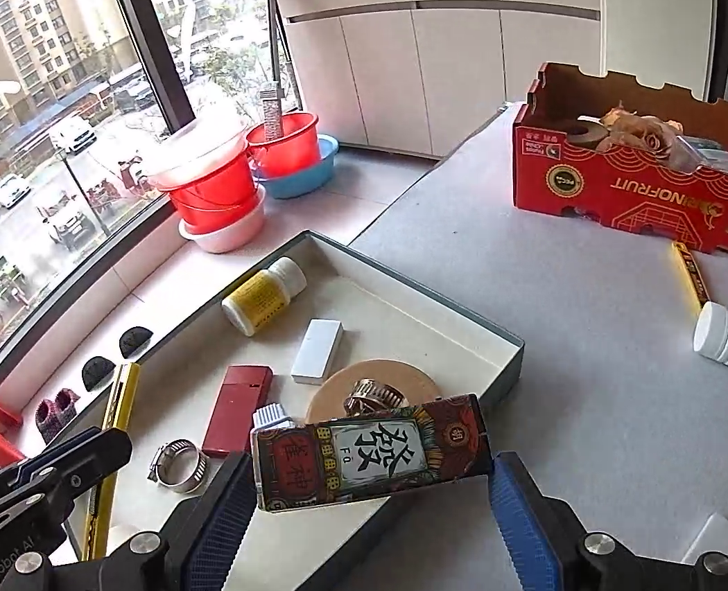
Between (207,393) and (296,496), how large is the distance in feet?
0.697

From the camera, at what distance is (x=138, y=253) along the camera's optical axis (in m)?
1.393

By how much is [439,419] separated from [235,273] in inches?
50.76

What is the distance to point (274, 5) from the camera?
1284 millimetres

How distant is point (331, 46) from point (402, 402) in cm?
151.7

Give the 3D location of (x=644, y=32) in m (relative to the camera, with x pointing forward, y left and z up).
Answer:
(0.658, -0.600, 0.605)

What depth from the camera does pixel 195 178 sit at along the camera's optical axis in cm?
120.4

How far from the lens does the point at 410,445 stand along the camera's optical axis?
11.1 cm

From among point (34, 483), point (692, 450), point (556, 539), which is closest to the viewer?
point (556, 539)

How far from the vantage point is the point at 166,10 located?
3.864 feet

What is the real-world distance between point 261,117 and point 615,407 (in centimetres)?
173.2

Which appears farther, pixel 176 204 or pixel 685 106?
pixel 176 204

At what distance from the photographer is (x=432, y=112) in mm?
1345

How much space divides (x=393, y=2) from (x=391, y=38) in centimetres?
13.2

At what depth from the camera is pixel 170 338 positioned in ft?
0.983

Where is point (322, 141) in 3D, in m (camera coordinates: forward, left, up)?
(1.625, 0.167, 0.616)

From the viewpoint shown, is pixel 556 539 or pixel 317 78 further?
pixel 317 78

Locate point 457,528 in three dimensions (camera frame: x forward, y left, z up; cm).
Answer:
(20.1, -5.0, -12.4)

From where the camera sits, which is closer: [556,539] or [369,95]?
[556,539]

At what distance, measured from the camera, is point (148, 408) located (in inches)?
11.48

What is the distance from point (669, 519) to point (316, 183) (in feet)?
5.074

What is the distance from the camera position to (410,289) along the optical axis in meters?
0.293

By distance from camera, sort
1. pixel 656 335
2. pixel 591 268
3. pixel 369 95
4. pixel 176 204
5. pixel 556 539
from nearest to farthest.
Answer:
pixel 556 539, pixel 656 335, pixel 591 268, pixel 176 204, pixel 369 95
